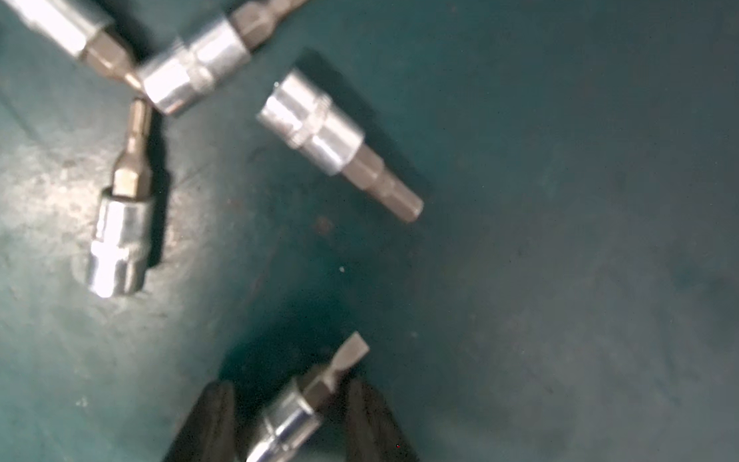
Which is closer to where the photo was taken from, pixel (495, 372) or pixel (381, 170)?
pixel (381, 170)
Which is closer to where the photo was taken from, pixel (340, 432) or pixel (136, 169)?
pixel (136, 169)
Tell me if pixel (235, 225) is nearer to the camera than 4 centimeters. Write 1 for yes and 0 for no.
0
